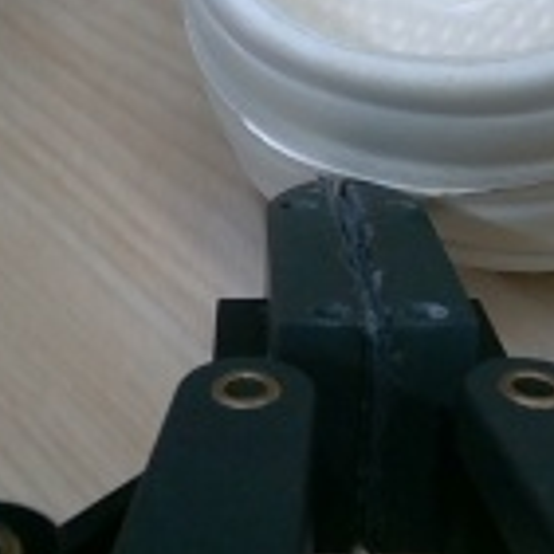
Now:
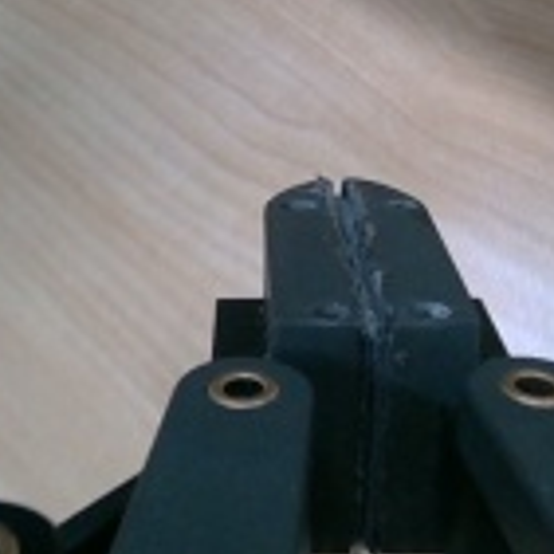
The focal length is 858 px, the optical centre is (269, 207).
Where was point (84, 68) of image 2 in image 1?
out of view
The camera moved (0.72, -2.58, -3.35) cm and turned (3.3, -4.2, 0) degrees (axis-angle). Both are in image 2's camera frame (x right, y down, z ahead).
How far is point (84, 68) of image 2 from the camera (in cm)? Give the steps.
In image 1: out of view, so can't triangulate
Estimated depth ~ 25.5 cm
